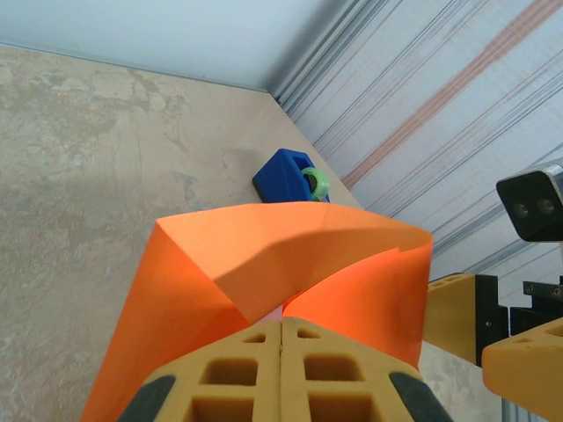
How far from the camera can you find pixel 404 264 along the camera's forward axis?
0.532 feet

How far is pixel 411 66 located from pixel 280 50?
28.6 centimetres

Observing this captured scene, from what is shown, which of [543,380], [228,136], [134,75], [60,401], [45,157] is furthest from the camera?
[228,136]

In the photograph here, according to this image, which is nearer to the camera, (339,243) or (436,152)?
(339,243)

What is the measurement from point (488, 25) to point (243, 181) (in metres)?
0.51

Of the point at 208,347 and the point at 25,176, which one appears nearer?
the point at 208,347

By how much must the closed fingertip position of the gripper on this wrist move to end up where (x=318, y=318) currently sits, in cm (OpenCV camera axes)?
(1.4, 0.6, 3.3)

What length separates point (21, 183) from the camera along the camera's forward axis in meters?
0.27

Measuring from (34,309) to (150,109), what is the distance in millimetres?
289

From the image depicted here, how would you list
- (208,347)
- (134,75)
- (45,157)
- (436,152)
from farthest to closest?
(436,152), (134,75), (45,157), (208,347)

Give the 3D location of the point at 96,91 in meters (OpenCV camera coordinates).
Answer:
(-0.209, -0.135, 0.392)

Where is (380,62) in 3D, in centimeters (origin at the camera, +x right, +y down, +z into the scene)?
(20.8, -29.6, 69.1)

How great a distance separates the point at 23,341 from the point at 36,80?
10.57 inches

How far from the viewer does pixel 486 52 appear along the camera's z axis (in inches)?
23.39

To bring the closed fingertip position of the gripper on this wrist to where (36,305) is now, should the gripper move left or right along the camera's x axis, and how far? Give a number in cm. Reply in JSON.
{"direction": "left", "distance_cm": 16.0}

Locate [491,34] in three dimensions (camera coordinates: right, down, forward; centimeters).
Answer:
(36.9, -30.1, 58.6)

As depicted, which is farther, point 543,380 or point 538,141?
point 538,141

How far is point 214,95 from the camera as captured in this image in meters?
0.57

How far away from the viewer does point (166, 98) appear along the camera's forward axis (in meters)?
0.48

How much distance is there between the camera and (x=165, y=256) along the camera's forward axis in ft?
0.40

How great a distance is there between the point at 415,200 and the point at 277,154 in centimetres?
38.2

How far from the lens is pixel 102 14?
0.45 metres

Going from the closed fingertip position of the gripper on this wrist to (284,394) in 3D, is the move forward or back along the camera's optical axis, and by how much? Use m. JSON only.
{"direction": "back", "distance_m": 0.035}

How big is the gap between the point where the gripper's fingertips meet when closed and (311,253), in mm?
50

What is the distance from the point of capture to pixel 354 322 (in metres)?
0.14

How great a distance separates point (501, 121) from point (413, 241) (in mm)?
567

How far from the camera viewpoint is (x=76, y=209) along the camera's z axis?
28.5cm
